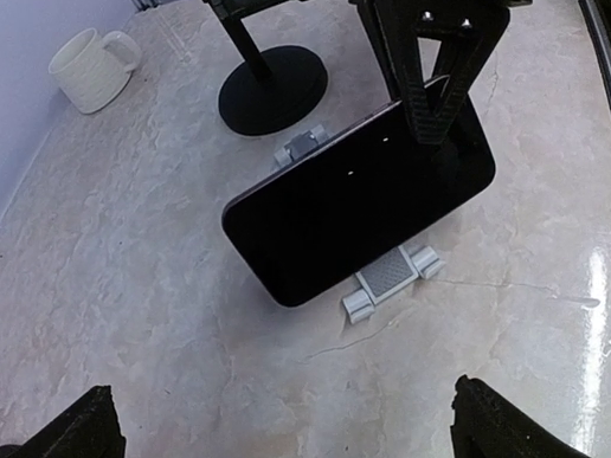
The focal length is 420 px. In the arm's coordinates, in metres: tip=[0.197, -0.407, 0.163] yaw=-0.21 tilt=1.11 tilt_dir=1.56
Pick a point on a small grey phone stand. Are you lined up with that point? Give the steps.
Small grey phone stand: at (392, 277)
Where the gripper would land if lowered vertically: (386, 434)
Error right in the picture ≈ 0.015 m
Error up in the picture ≈ 0.093 m
Picture right, in the arm's axes = (cos(yaw), sin(yaw)) = (cos(-0.21), sin(-0.21)) = (0.978, -0.208)
Picture up, in the arm's axes = (-sin(yaw), cos(yaw)) = (0.208, 0.978)
Move = error right * picture right + error up * picture up = 0.015 * (0.978, -0.208) + 0.093 * (0.208, 0.978) = (0.034, 0.088) m
Goal = tip + move = (0.197, -0.407) + (0.034, 0.088) = (0.231, -0.319) m
Length of the move = sqrt(0.034^2 + 0.088^2) = 0.094 m
Lined up (within 0.02 m)? 0.094 >= 0.02, so no
